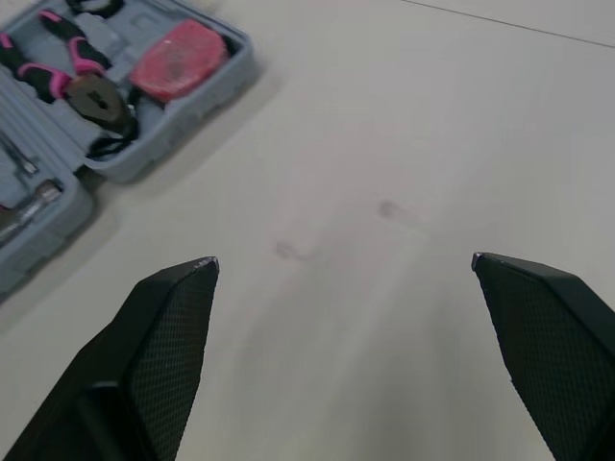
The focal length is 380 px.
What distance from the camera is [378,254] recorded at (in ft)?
0.605

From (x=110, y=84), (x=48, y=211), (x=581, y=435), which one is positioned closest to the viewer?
(x=581, y=435)

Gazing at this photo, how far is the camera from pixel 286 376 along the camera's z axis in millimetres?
159

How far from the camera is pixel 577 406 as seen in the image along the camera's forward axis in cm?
6.3

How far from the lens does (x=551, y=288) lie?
70 millimetres

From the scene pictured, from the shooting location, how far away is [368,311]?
170 millimetres

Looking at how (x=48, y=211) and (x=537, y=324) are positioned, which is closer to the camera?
(x=537, y=324)

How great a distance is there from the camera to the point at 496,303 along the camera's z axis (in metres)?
0.092

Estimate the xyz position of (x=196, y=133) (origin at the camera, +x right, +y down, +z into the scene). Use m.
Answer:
(-0.071, -0.062, 0.240)

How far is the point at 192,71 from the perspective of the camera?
0.217 m

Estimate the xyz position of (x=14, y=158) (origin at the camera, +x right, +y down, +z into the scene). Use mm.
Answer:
(-171, -42, 217)

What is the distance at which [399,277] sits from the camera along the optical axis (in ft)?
0.575

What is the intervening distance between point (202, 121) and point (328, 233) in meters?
0.117

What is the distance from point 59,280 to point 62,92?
4.65 inches

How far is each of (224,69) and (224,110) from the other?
3.1 cm

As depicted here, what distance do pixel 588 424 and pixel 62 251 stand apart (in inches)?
9.49

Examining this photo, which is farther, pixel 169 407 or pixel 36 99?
pixel 36 99

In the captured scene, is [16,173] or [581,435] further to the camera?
[16,173]

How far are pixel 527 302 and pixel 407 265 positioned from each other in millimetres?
100

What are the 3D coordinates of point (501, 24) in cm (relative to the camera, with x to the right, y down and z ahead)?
(13.0, -13.8, 25.0)

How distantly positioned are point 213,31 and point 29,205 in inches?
5.75

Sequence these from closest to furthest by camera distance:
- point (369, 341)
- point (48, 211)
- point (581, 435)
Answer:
point (581, 435), point (369, 341), point (48, 211)

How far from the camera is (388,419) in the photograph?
5.34 inches
